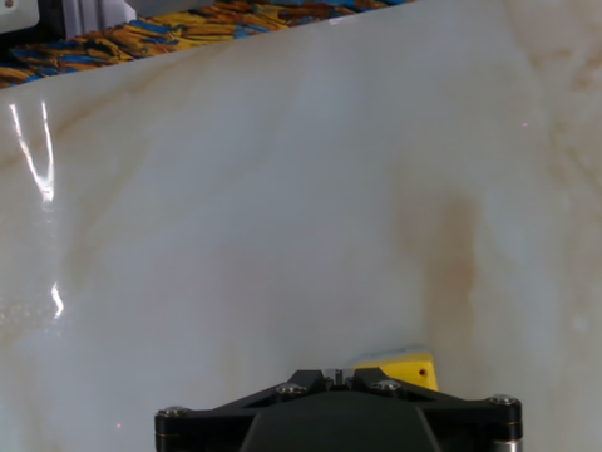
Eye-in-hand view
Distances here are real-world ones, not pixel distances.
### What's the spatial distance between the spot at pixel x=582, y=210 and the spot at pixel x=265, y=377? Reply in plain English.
That's roughly 30.0 centimetres.

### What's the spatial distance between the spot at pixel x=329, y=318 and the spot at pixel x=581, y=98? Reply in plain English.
That's roughly 27.7 centimetres.

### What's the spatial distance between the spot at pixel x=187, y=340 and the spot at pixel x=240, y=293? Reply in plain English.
That's roughly 6.3 centimetres.

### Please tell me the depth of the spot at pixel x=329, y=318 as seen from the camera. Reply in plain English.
The camera is 48.4 centimetres from the spot at pixel x=329, y=318.

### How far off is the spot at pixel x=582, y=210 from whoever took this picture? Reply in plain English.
It's 44.9 centimetres away.

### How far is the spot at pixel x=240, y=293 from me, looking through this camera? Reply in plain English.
The depth is 49.9 centimetres.

